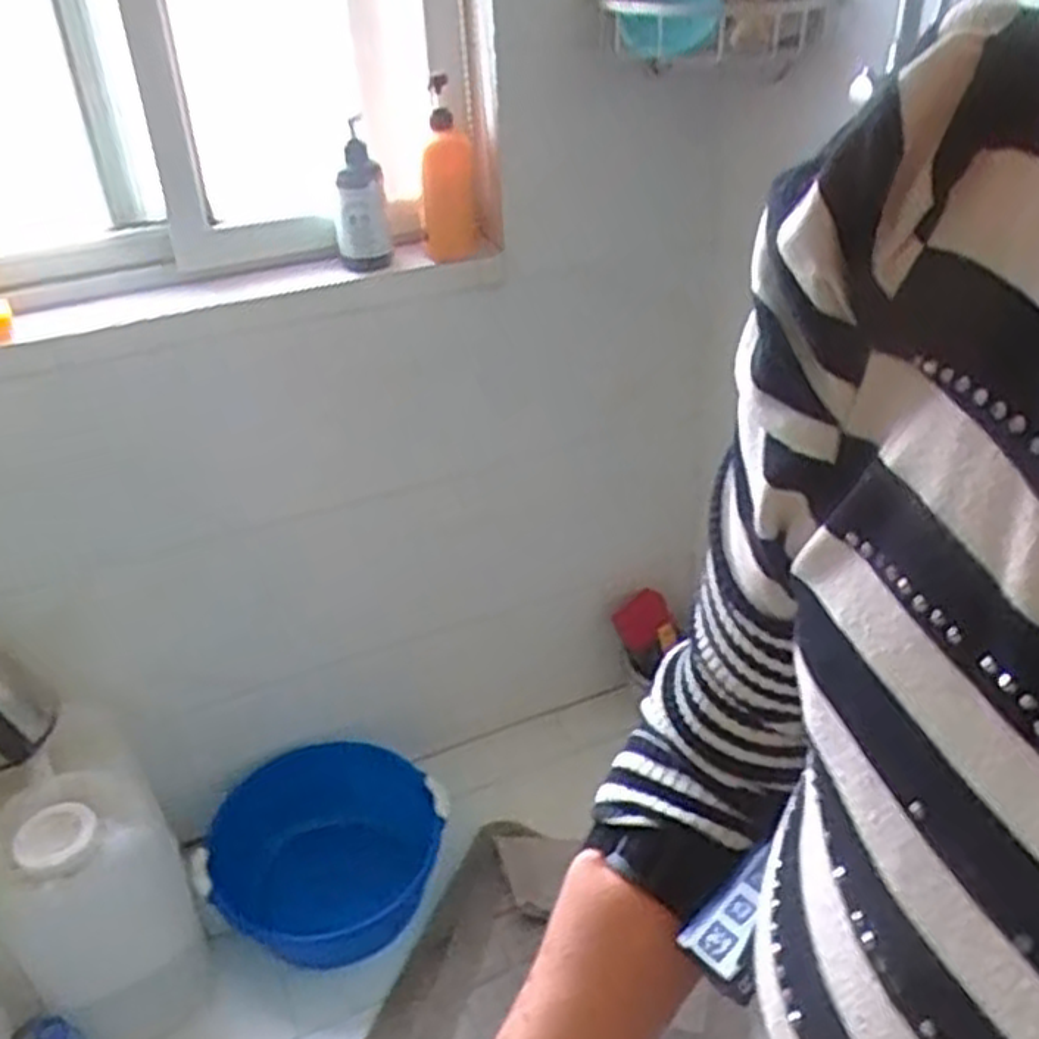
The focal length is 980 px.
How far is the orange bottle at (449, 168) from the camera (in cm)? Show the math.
Opposite edges: (440, 72), (453, 262)
Actual size ≈ 24.9 cm
Size in the image = √((453 - 440)² + (262 - 72)²) = 190 px
Depth = focal length × actual size / size in the image = 980 × 24.9 / 190 = 128.4 cm
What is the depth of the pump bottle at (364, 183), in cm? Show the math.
Opposite edges: (349, 117), (371, 272)
Actual size ≈ 20.0 cm
Size in the image = √((371 - 349)² + (272 - 117)²) = 157 px
Depth = focal length × actual size / size in the image = 980 × 20.0 / 157 = 124.8 cm
